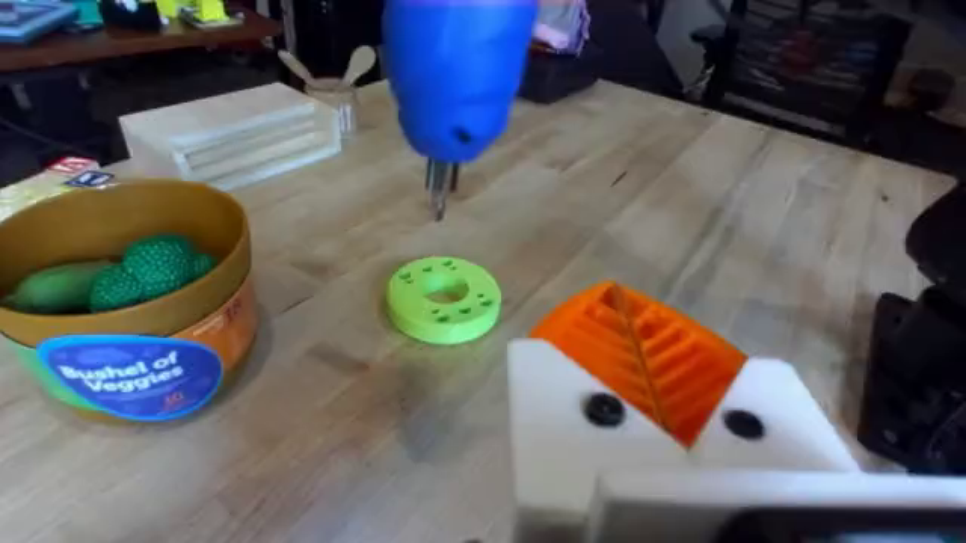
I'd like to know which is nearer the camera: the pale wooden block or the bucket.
bucket
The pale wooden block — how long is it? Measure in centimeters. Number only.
22.1
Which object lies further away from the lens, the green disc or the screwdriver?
green disc
